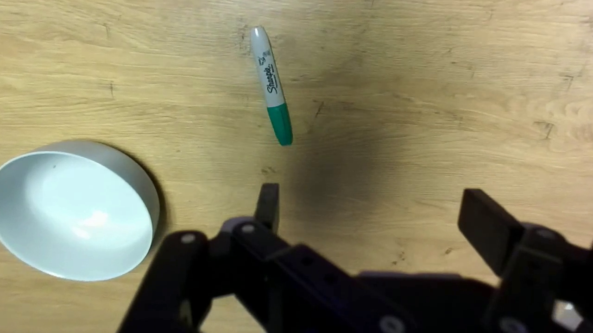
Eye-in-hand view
### Guess how far the tabletop at x=417, y=115 is from the lens.
422 mm

### Let me know how far beyond the spot at x=498, y=259 the bowl at x=78, y=210 sits along the viewing direction.
325 mm

### What depth does the camera see the spot at x=329, y=147 at?
437 mm

